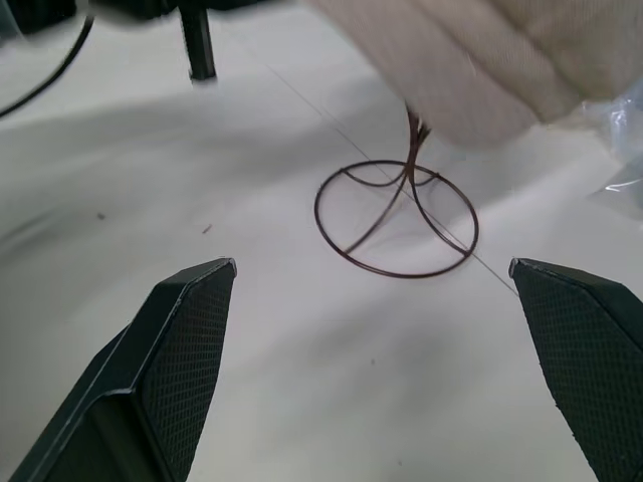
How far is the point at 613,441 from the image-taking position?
66mm

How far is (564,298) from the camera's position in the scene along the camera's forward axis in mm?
81

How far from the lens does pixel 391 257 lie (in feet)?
1.153

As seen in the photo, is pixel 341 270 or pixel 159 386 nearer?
pixel 159 386

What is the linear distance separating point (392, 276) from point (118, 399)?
0.290 metres

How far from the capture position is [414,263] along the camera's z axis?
0.349m

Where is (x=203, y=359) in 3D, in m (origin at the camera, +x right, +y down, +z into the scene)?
(-0.023, 0.024, 0.080)

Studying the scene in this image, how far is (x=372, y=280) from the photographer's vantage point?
333 millimetres

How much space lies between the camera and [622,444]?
65mm

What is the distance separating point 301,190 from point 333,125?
0.119 m

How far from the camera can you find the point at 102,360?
0.061 m

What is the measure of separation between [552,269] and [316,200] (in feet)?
1.012

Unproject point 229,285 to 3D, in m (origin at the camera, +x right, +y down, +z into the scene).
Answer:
(-0.021, 0.011, 0.094)

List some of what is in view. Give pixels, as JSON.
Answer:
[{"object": "hat stand", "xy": [397, 216]}]

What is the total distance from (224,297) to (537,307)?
73mm

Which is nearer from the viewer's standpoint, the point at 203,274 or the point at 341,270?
the point at 203,274

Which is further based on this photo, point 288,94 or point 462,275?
point 288,94

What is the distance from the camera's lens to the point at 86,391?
0.186 feet
